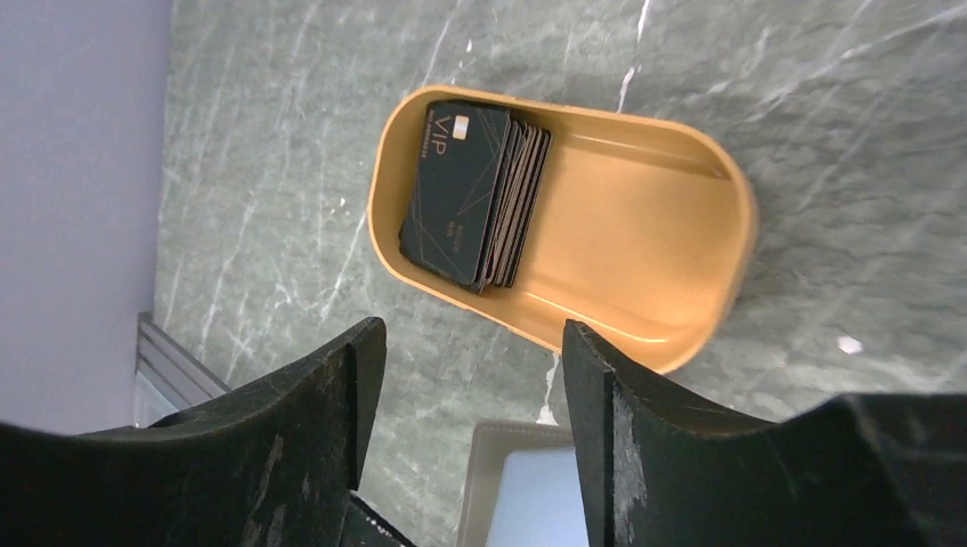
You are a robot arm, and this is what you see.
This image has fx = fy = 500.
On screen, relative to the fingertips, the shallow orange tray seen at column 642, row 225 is higher.
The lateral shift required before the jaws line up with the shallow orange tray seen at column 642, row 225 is 75 millimetres right.
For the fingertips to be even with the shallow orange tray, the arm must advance 82 millimetres.
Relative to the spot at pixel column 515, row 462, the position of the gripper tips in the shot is higher.
